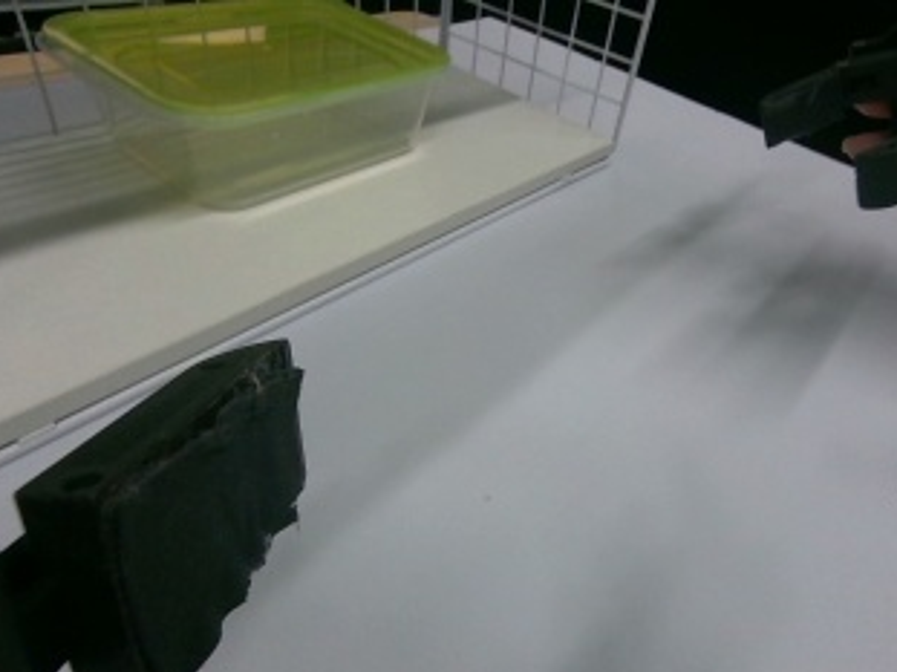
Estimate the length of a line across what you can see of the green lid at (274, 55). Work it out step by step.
Real span: about 14.8 cm
Opposite edges: (95, 68), (432, 45)
Apparent span = sqrt((432 - 95)^2 + (68 - 45)^2) = 338 px
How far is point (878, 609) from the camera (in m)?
0.203
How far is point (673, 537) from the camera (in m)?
0.207
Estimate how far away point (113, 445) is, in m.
0.061
